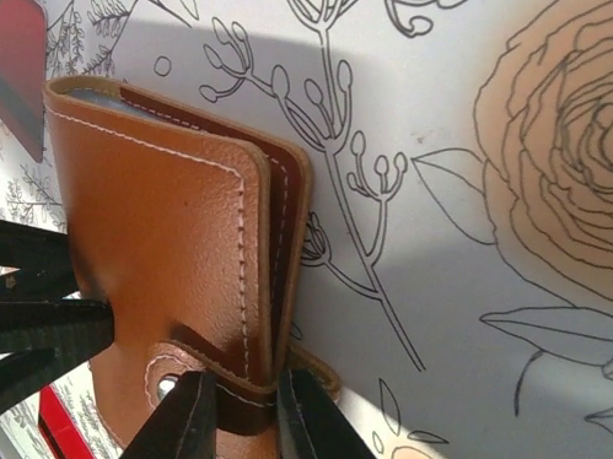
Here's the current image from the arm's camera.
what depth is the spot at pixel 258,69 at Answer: Around 9.3 centimeters.
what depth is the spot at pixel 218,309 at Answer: Around 9.3 centimeters.
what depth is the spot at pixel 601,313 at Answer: Around 6.9 centimeters.
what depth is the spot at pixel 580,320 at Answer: Around 7.1 centimeters.
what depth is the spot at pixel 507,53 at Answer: Around 6.7 centimeters.
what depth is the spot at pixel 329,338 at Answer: Around 10.1 centimeters.
